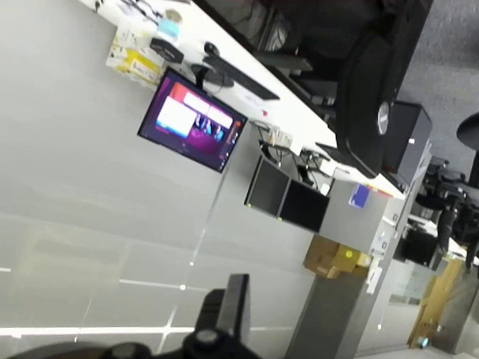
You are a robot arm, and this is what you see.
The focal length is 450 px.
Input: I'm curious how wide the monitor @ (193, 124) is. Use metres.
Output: I'd say 0.35 m.
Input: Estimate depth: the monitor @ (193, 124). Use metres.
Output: Roughly 2.41 m.
